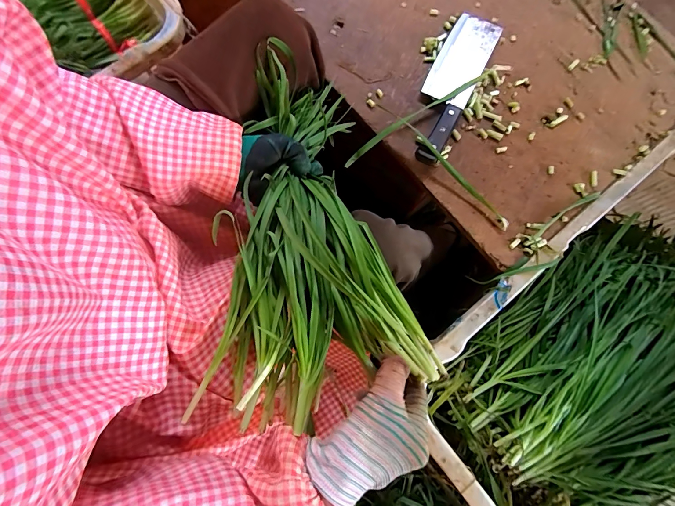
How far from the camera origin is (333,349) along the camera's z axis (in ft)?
1.568

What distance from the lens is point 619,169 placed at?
19.00 inches

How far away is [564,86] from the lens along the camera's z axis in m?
0.512

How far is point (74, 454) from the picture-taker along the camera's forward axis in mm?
189

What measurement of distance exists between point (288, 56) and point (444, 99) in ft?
0.744

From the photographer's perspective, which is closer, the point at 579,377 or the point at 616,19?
the point at 579,377

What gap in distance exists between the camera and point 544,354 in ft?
1.636

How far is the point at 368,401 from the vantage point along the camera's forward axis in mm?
285

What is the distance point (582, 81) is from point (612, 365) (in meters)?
0.442

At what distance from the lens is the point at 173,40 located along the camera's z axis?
50.2cm

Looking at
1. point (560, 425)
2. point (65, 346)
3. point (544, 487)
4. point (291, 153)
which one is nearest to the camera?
point (65, 346)

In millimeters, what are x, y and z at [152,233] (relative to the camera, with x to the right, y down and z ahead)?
(-196, -21, 348)

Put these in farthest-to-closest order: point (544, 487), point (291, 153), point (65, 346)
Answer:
point (544, 487) > point (291, 153) > point (65, 346)

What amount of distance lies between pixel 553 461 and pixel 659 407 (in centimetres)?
21.3

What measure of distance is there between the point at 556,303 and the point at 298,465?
465 millimetres

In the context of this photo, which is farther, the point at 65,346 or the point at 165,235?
the point at 165,235

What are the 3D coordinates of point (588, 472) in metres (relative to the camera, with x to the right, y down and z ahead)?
(0.386, 0.338, 0.507)

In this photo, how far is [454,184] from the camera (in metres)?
0.461

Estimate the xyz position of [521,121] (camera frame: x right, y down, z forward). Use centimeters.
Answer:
(27.3, -19.5, 48.9)

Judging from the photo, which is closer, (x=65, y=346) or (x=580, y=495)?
(x=65, y=346)

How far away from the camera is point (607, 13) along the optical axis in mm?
556

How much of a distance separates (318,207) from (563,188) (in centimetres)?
36.1

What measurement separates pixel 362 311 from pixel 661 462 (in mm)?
575
